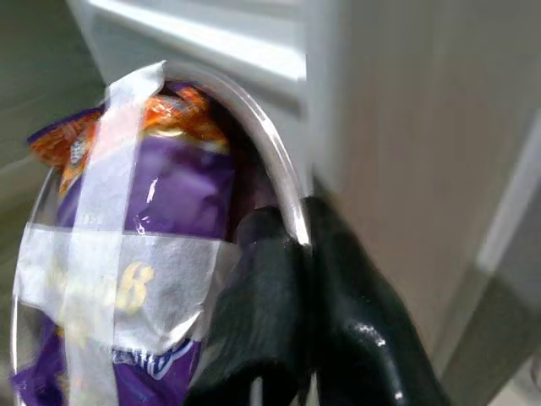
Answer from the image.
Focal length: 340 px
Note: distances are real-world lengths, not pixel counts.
From the point at x=65, y=326, how far is the point at x=138, y=167? Round it. Spell it out.
Six centimetres
What is the distance between the camera and the point at x=138, y=167? Round it. Spell it out.
Eleven centimetres
Not the pixel distance, the real one: how far is the point at x=53, y=267 from the point at x=183, y=86? Round it. Spell it out.
Nine centimetres
